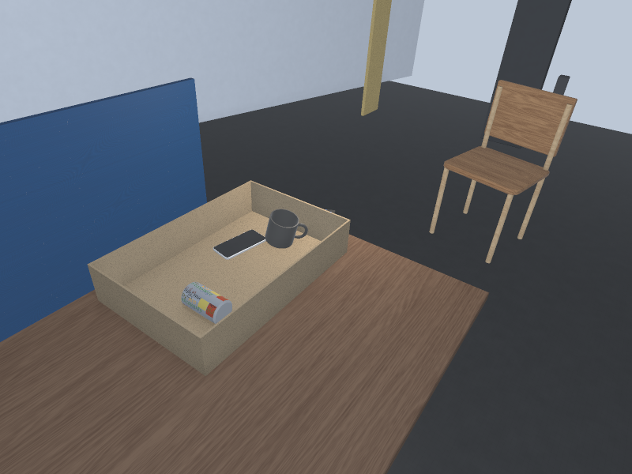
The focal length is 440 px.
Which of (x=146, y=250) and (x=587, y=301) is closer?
(x=146, y=250)

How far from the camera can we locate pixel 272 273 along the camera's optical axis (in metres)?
1.280

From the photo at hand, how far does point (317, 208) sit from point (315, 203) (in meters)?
1.537

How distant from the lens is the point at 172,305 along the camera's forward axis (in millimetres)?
1151

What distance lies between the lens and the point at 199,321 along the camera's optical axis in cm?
110.7

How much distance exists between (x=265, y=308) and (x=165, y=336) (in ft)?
0.783

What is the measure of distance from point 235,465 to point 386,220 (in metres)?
2.119

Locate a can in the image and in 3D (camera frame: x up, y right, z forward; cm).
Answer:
[206,302], at (-16.0, -26.9, 108.0)

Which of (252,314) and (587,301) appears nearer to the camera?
(252,314)

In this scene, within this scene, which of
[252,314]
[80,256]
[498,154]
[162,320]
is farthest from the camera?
[498,154]

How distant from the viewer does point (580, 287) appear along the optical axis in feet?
7.598

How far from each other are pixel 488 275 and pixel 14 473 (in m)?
2.162

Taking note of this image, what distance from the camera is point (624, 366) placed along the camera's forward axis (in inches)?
74.13

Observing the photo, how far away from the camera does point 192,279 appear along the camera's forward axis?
124.1cm

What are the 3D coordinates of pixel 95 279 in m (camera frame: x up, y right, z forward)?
(-0.106, -0.553, 1.102)

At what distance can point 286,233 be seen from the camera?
1.340 metres

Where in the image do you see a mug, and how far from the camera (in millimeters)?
[283, 234], 1340 millimeters

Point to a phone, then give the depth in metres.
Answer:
(239, 244), 1.378 metres

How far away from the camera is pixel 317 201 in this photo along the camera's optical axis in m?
2.925

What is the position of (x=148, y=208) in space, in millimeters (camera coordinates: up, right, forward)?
(108, -624, 1643)
